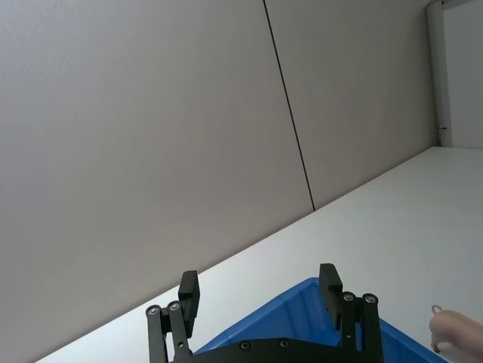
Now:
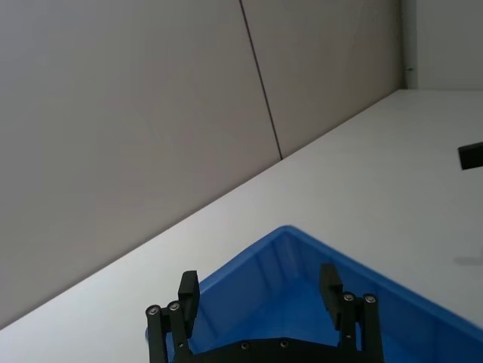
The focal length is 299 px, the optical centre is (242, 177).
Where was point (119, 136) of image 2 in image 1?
[168, 185]
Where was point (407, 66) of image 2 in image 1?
[441, 125]
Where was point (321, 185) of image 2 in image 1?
[351, 239]
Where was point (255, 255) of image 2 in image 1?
[285, 303]
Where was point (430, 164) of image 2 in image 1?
[463, 224]
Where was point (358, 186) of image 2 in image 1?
[388, 242]
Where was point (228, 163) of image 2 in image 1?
[262, 212]
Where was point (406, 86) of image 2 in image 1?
[440, 144]
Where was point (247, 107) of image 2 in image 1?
[282, 161]
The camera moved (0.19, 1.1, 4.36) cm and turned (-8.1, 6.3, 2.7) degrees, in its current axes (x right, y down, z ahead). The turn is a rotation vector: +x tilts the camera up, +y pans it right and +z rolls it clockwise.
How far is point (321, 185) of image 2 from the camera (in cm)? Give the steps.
In image 1: (351, 239)
Lens distortion: small
Corrected for the turn = (351, 239) rotated by (8.1, -6.3, -2.7) degrees = (315, 190)
Parallax in x = 315 - 321 = -6 px, too small to triangulate
Estimated depth ~ 49.4 cm
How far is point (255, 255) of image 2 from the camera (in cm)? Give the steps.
In image 1: (285, 303)
Lens distortion: small
Corrected for the turn = (285, 303) rotated by (8.1, -6.3, -2.7) degrees = (255, 253)
Parallax in y = 253 - 255 = -2 px, too small to triangulate
Estimated depth ~ 29.6 cm
